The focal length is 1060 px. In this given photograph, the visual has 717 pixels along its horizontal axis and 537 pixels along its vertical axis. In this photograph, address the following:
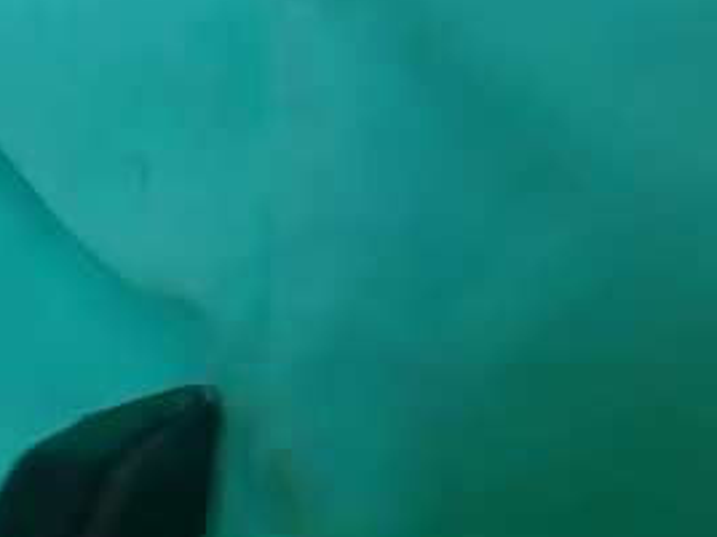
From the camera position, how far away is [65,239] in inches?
4.31

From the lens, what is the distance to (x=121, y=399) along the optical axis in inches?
4.01

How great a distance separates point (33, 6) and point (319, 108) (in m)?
0.043

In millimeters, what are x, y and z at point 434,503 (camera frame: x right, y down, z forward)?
(6, 18, 79)

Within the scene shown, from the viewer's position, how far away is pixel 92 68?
11.4 centimetres

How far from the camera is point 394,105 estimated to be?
0.090 metres

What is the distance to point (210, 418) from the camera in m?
0.090

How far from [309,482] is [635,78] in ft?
0.138

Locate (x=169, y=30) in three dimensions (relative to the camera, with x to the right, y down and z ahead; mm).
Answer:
(-19, -24, 112)

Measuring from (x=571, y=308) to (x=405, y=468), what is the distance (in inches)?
0.70

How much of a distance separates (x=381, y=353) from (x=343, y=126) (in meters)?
0.021

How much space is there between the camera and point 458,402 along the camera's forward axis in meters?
0.081

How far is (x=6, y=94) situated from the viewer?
0.116 metres

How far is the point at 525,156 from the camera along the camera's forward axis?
85mm

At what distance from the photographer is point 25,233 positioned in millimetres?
112

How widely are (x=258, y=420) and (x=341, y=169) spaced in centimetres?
2.2

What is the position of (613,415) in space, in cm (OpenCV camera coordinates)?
(1.9, 1.1, 7.7)
